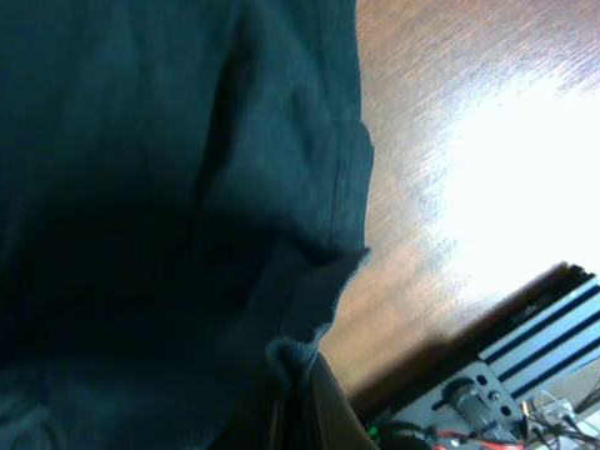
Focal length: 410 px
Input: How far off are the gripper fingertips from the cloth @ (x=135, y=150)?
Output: About 21.8 centimetres straight-line.
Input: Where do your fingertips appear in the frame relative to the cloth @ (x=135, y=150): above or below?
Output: The fingertips appear below the cloth @ (x=135, y=150) in the frame.
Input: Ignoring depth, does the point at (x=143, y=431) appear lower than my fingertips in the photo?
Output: Yes.
